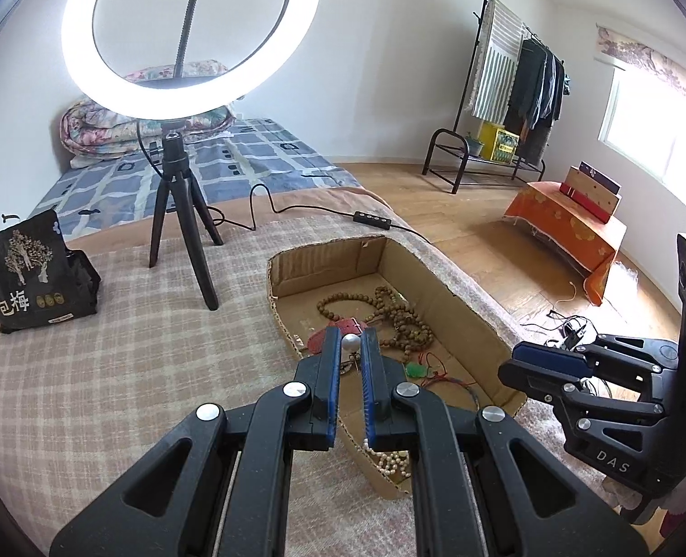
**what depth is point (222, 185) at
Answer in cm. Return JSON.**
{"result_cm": 59.0}

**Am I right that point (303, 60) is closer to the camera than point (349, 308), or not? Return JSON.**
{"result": false}

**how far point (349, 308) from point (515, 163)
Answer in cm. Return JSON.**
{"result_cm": 251.9}

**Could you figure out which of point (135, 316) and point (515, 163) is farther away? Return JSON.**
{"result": "point (515, 163)"}

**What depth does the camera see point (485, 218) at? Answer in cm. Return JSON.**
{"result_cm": 145.8}

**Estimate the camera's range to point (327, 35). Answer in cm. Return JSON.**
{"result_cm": 113.7}

